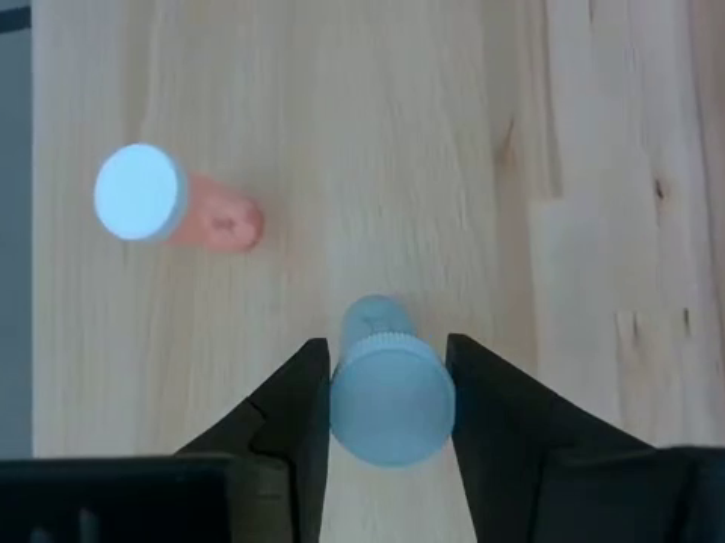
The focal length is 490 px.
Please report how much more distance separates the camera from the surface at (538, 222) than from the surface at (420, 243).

5.2 inches.

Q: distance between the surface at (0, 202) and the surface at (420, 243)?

62.5 inches.

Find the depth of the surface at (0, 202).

52.8 inches.

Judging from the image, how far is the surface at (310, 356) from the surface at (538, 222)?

9.7 inches.

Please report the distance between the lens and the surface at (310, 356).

3.7 inches.

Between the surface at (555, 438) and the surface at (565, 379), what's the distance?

10.1 inches.

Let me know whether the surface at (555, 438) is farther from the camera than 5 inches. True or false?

False.

